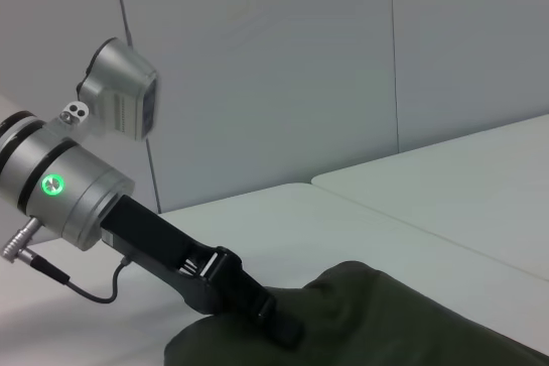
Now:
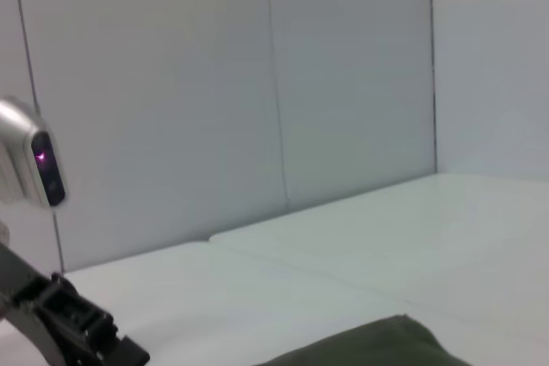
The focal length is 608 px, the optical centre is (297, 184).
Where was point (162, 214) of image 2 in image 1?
[261, 151]
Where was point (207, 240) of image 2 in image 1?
[308, 181]
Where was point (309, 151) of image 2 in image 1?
[427, 82]
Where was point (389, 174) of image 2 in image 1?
[519, 109]
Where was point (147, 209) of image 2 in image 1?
[245, 146]
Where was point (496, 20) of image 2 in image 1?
out of view
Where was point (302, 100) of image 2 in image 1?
[422, 22]
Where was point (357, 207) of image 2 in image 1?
[479, 148]
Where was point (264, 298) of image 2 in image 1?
[369, 263]
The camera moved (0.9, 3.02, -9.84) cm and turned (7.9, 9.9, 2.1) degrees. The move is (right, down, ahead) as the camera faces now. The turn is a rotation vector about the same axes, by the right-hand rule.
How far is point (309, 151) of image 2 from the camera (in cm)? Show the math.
Match in image 1: (427, 82)
Lens distortion: small
Without the rotation = (427, 82) rotated by (-7.9, -9.9, -2.1) degrees = (317, 166)
Disparity in y = 166 - 151 = 15 px
Pixels from centre = 166 - 184 = -18 px
Depth = (focal length * move down - pixels from centre * move ahead) / disparity = (608 * 3.02 - (-18) * (-9.84)) / 15 = (1836.16 - 177.12) / 15 = 1659.04 / 15 = 110.6 cm
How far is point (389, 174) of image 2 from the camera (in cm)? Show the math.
Match in image 1: (519, 109)
Lens distortion: small
Without the rotation = (519, 109) rotated by (-7.9, -9.9, -2.1) degrees = (403, 189)
Disparity in y = 189 - 174 = 15 px
Pixels from centre = 189 - 184 = 5 px
Depth = (focal length * move down - pixels from centre * move ahead) / disparity = (608 * 3.02 - 5 * (-9.84)) / 15 = (1836.16 - (-49.2)) / 15 = 1885.36 / 15 = 125.7 cm
